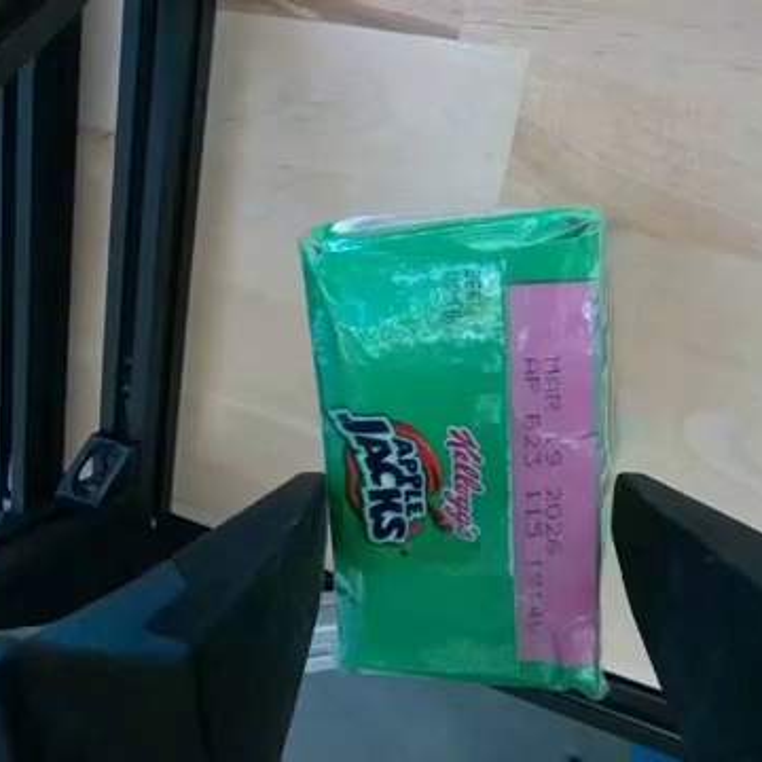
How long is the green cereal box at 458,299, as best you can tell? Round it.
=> approx. 0.07 m
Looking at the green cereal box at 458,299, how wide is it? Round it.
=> approx. 0.04 m
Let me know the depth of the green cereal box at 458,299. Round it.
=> approx. 0.10 m
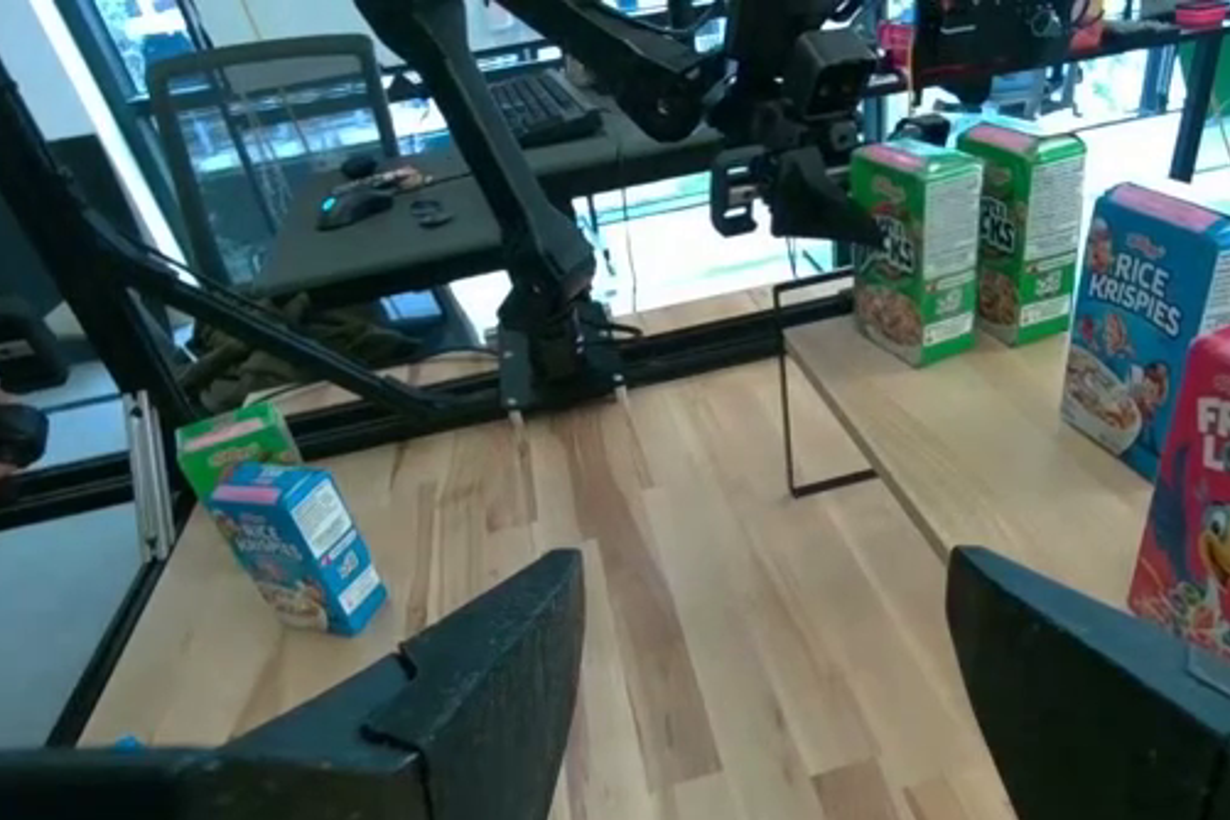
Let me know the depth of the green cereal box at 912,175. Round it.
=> approx. 0.44 m
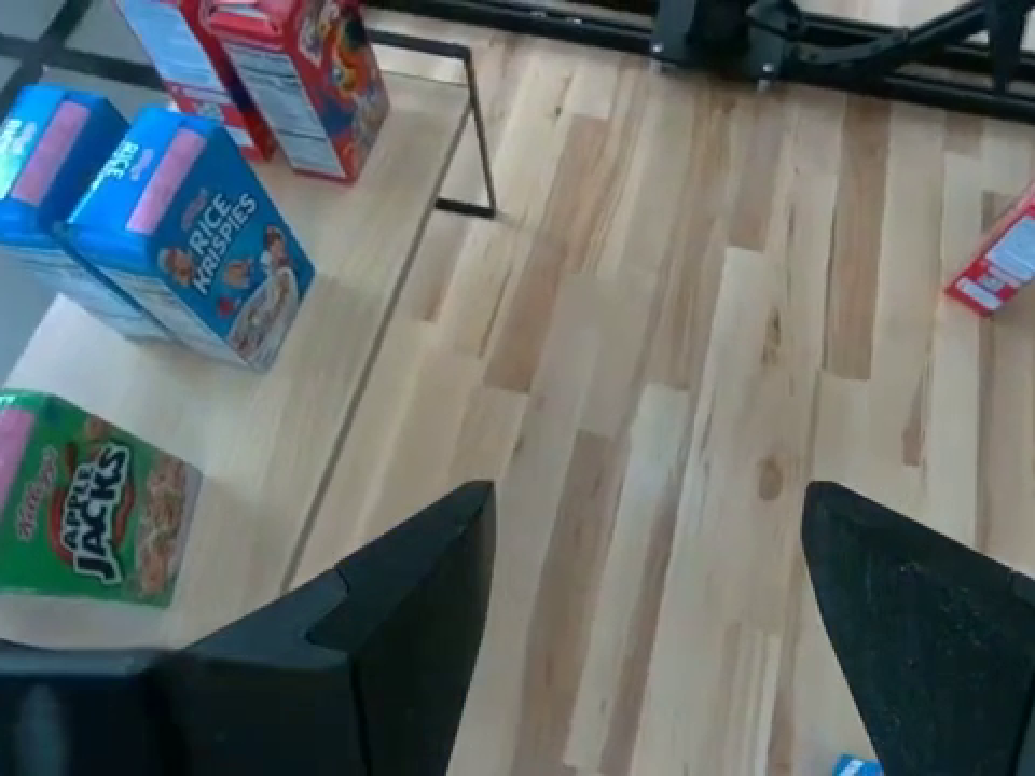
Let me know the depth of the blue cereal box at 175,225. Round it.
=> approx. 0.31 m
